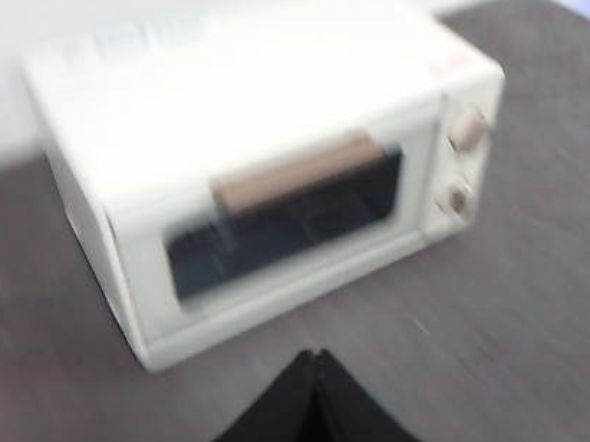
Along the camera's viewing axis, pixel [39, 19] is 71.4 centimetres out.
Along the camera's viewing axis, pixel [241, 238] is 54.2 centimetres out.
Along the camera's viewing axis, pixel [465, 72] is 55.3 centimetres out.
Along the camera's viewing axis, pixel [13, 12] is 69.6 centimetres out.
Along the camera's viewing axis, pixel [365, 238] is 62.6 centimetres out.
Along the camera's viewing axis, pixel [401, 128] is 54.9 centimetres out.
